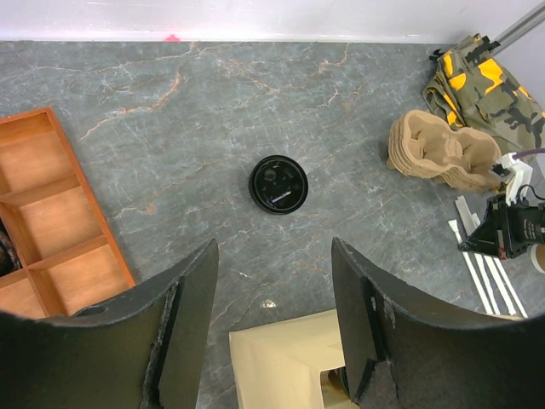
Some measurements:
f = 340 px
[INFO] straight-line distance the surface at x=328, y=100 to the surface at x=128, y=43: 34 centimetres
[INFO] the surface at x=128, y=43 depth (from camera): 51 centimetres
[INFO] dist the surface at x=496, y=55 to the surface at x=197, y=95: 78 centimetres
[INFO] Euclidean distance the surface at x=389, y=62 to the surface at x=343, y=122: 20 centimetres
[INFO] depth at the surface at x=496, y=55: 84 centimetres
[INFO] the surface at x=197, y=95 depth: 52 centimetres
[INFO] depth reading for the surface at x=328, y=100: 61 centimetres
